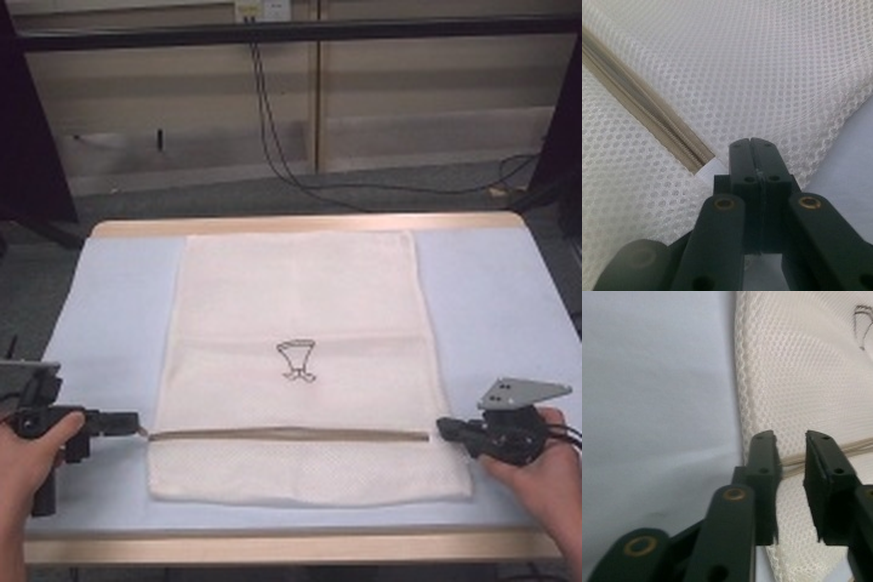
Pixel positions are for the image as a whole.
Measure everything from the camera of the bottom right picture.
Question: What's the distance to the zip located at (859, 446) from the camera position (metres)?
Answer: 0.261 m.

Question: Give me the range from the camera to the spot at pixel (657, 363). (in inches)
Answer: 4.8 in.

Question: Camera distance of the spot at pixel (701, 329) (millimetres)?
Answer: 139 mm.

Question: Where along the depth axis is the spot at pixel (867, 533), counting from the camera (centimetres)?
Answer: 5.8 cm.

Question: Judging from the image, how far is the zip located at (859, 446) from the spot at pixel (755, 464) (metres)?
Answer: 0.219 m.

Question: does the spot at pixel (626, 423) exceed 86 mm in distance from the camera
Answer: Yes.

